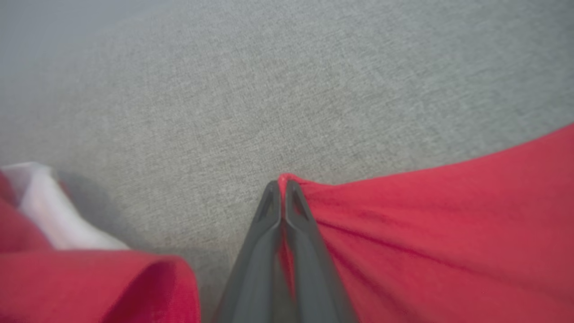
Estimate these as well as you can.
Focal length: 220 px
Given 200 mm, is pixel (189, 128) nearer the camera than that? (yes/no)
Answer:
yes
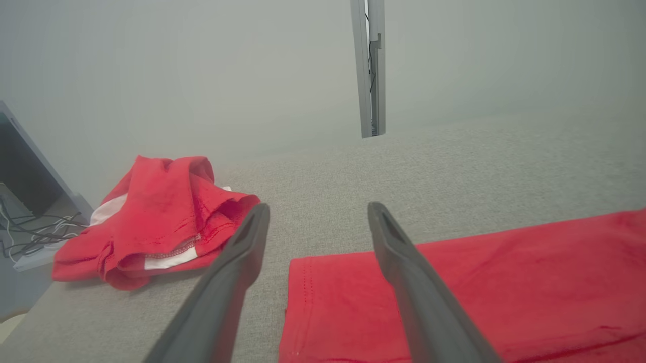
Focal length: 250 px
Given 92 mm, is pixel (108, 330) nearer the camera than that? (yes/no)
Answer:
no
